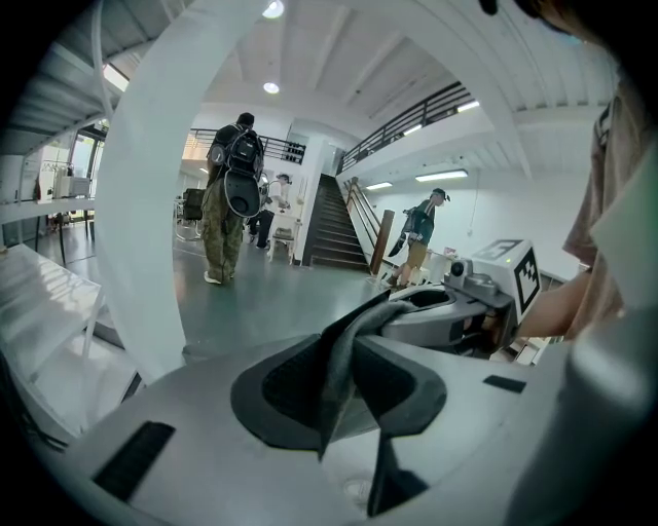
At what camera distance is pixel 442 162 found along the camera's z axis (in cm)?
238.7

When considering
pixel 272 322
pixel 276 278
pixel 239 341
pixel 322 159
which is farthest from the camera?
pixel 322 159

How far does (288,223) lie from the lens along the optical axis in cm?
250.4

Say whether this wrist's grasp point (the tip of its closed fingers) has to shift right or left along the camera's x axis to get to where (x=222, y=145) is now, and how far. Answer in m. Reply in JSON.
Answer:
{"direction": "left", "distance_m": 0.925}

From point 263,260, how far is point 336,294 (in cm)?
128.7

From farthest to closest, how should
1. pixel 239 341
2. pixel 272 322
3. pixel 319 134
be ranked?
pixel 319 134 > pixel 272 322 > pixel 239 341

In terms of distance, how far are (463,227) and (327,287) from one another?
9.077 feet

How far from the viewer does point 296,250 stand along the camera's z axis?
2409 millimetres

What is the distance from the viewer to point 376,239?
2.867 metres

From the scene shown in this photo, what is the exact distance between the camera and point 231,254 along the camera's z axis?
1.360m

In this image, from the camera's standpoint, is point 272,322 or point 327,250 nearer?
point 272,322

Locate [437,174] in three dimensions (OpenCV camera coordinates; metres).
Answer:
(1.995, -1.644, 2.384)

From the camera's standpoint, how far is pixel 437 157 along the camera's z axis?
7.162 feet

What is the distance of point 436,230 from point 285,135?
6.430 meters

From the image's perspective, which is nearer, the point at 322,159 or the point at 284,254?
the point at 322,159

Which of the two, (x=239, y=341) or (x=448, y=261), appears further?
(x=448, y=261)

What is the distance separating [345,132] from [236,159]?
6401 millimetres

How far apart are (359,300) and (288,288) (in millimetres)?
802

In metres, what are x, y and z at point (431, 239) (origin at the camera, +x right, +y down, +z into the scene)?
(2.149, -0.449, 3.018)

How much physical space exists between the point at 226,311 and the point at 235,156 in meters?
1.247

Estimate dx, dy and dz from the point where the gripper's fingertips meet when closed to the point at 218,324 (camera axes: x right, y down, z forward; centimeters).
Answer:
(-76.5, 37.2, 74.5)

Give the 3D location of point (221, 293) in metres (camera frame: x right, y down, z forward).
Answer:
(-0.976, 0.290, 1.186)

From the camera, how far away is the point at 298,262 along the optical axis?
7.978 feet

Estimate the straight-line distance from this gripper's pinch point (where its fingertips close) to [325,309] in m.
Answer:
1.345

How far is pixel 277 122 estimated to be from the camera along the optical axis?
4.744m

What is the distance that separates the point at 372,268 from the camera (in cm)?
287.9

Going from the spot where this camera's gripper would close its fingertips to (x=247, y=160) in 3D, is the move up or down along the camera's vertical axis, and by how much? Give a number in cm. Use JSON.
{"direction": "up", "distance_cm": 92.2}
